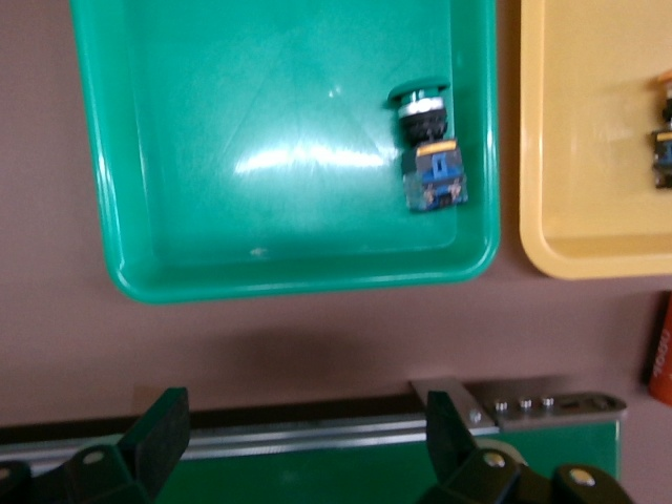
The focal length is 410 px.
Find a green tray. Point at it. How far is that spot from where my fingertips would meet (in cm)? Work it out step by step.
Where the fingertips would meet: at (311, 401), depth ≈ 16.4 cm
Green tray: at (246, 147), depth ≈ 27.2 cm
Ahead = object depth − fingertip depth = 27.2 − 16.4 = 10.8 cm
Right of the fingertips ≈ -5.1 cm
Down from the fingertips ≈ -13.1 cm
Straight-line distance = √(ahead² + right² + down²) = √(10.8² + (-5.1)² + (-13.1)²) = 17.7 cm
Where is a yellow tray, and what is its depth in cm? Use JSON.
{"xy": [595, 217], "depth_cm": 28.9}
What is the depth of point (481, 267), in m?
0.266
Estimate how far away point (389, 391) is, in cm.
29.9
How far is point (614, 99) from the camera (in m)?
0.279
